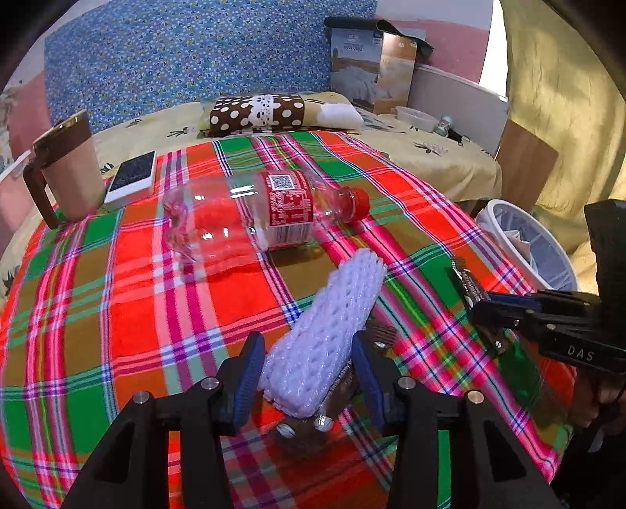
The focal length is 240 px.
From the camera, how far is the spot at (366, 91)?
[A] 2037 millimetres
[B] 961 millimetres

B

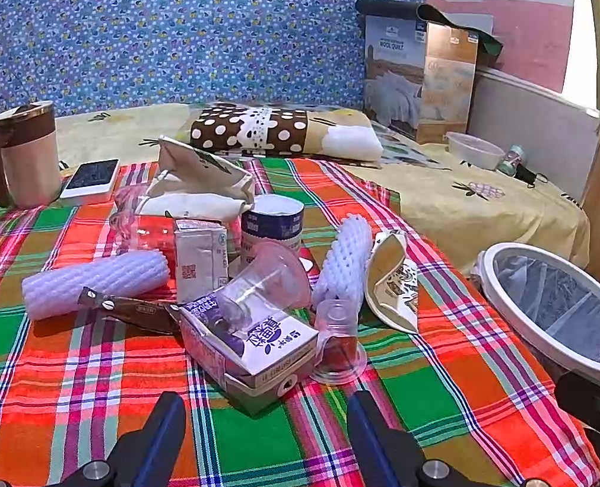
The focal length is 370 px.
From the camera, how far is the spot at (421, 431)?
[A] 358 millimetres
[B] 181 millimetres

B

